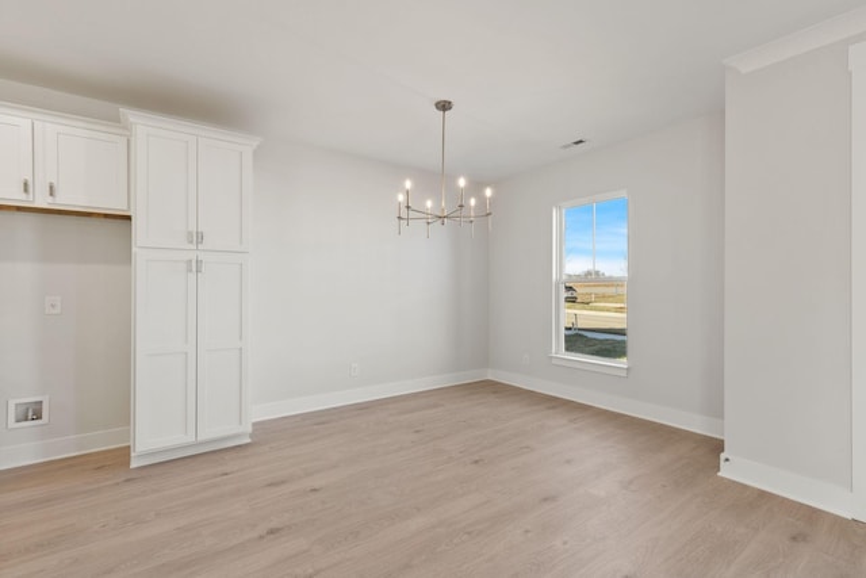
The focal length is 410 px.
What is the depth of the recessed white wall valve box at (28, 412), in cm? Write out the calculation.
Endpoints: (7, 414), (49, 409)
Actual span ≈ 30.7 cm
Apparent span = √((49 − 7)² + (414 − 409)²) = 42 px
Distance = focal length × actual span ÷ apparent span = 410 × 30.7 ÷ 42 = 299.7 cm
